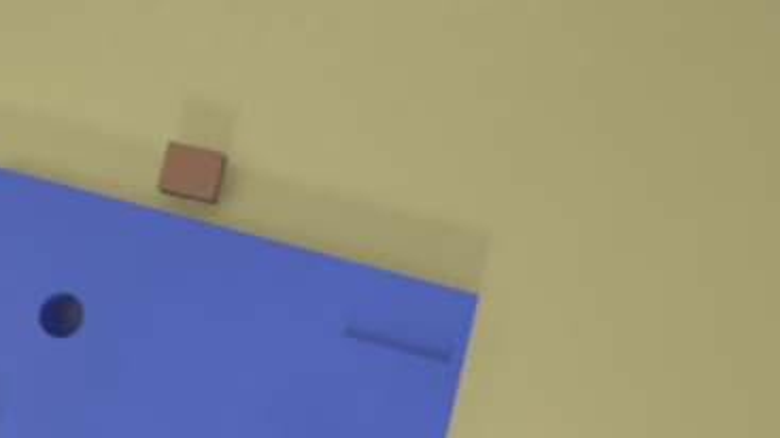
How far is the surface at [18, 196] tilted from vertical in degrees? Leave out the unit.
90
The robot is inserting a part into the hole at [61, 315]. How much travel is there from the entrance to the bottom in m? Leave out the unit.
0.020
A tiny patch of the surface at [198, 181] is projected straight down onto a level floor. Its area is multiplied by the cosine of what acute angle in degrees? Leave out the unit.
0
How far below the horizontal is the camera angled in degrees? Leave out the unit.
82
